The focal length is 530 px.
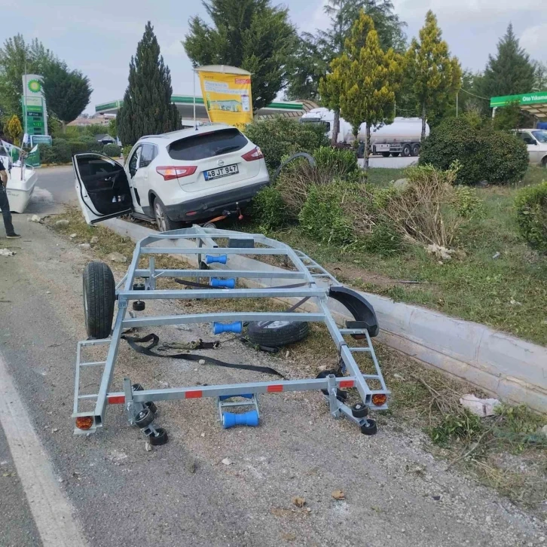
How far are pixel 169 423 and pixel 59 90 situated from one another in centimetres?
5355

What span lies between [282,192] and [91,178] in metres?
3.40

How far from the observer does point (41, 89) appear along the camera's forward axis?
127 ft

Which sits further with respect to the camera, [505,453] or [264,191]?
[264,191]

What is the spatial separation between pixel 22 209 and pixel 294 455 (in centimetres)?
1219

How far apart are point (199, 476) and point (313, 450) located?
737 mm

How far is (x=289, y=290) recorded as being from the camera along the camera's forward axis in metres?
4.24

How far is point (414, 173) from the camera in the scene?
6898 mm

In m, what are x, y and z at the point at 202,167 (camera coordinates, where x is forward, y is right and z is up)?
(8.42, -1.12, 1.67)

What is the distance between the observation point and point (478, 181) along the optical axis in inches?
531

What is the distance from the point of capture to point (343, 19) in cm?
2812

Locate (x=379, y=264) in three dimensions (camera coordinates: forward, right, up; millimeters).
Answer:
(6480, 1284, 105)

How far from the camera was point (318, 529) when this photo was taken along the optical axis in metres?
2.67

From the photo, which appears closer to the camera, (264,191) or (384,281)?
(384,281)

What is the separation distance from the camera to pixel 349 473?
10.3ft

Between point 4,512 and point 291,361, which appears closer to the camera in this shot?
point 4,512

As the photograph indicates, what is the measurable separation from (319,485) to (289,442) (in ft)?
1.55

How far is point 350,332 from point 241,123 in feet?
48.5

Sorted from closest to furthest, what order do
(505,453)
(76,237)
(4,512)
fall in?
1. (4,512)
2. (505,453)
3. (76,237)

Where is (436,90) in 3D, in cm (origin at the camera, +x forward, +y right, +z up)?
(1741, 531, 598)

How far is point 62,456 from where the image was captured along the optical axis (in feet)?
10.7

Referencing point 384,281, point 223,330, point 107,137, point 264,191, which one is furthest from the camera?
point 107,137

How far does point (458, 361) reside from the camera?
4.19 meters
